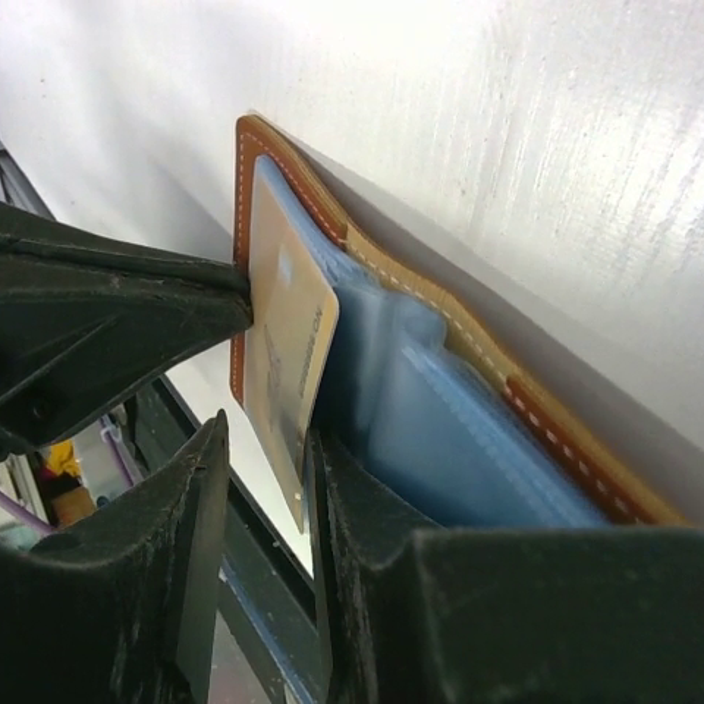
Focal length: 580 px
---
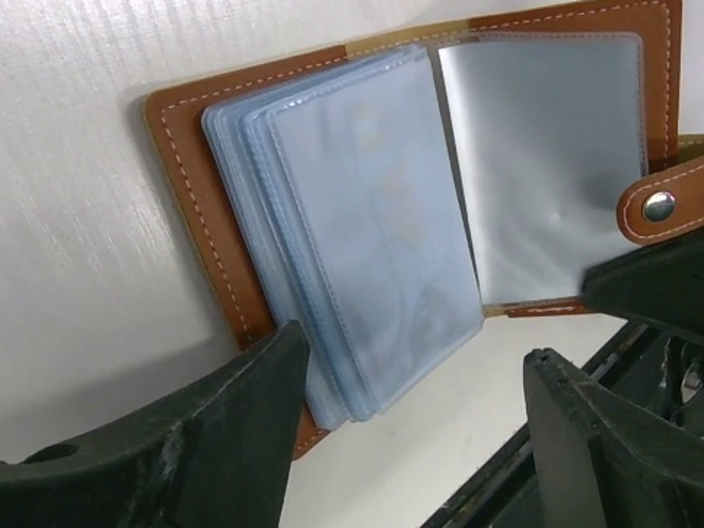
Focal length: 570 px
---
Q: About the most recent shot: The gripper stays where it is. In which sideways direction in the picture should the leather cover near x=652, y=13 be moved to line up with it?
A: left
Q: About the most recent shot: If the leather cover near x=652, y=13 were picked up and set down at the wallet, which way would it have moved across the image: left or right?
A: left
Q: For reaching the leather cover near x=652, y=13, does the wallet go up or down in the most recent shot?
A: up
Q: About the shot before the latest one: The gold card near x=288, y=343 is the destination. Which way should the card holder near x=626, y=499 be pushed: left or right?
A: left
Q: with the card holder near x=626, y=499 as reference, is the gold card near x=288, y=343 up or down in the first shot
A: up
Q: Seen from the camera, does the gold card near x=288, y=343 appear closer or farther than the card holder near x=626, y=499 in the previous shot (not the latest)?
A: farther
